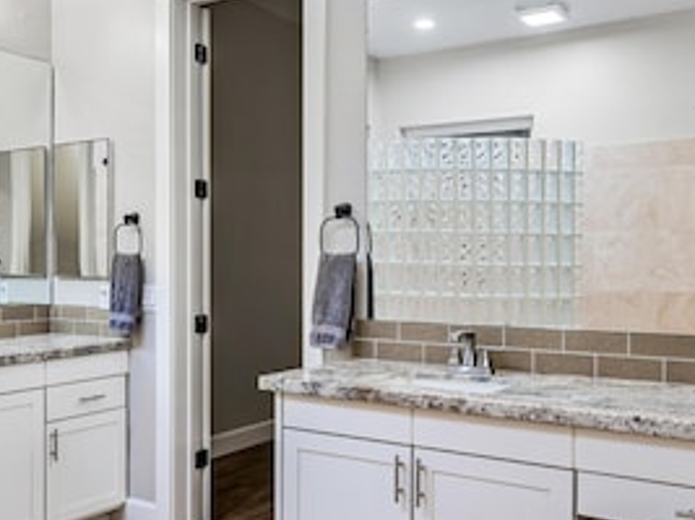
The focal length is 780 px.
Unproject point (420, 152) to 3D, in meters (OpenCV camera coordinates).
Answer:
(0.25, -0.38, 2.82)

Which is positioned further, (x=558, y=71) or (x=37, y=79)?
(x=37, y=79)

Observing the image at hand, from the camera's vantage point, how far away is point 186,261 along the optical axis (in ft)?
11.5

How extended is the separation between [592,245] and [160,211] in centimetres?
189

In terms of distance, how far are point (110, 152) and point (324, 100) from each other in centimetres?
121

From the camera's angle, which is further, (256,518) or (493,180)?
(256,518)

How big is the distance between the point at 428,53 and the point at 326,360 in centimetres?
117

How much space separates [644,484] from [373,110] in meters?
1.62

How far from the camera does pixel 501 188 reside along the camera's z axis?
2.68 m

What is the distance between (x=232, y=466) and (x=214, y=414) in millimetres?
345

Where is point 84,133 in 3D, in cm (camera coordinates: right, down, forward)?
(-128, -61, 377)

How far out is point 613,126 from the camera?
2.49 metres

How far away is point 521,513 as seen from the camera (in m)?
2.05

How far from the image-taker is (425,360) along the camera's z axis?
9.18 feet

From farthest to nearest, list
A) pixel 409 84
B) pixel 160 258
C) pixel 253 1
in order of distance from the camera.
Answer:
pixel 253 1 → pixel 160 258 → pixel 409 84

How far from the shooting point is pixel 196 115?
356 cm

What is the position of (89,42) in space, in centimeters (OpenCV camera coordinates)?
(-126, -105, 377)

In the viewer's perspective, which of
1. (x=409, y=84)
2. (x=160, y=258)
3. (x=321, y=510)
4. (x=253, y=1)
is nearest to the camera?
(x=321, y=510)

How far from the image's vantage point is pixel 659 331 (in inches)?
95.0

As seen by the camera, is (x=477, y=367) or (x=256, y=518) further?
(x=256, y=518)

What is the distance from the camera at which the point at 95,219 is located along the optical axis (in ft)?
12.1

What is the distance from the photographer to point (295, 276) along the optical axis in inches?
225

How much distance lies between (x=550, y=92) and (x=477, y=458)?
1216 millimetres
